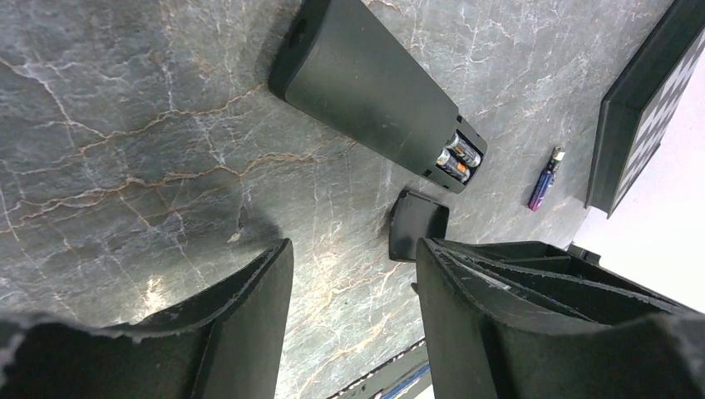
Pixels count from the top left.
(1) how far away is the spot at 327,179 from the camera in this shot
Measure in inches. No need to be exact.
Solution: Around 6 inches
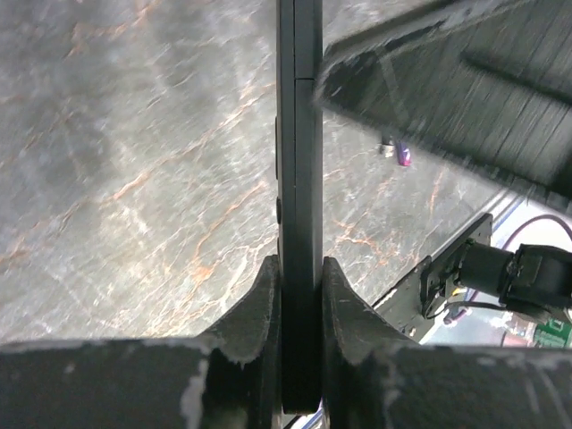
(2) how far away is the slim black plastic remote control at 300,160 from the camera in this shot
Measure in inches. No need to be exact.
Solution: Around 4 inches
